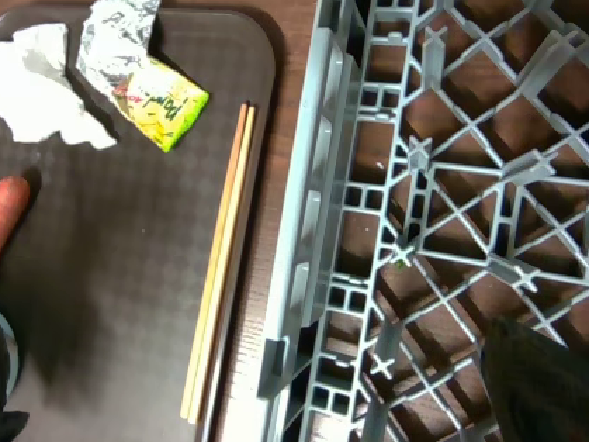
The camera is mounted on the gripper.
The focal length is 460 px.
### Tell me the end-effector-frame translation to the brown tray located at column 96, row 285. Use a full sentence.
Go 13.0 cm to the left, 15.9 cm down and 24.1 cm forward.

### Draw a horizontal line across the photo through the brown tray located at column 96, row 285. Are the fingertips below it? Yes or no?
Yes.

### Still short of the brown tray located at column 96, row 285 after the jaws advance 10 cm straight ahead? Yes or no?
Yes

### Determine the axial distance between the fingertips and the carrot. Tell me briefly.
27.9 cm in the pointing direction.

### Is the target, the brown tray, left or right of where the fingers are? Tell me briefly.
For the brown tray, it's left.

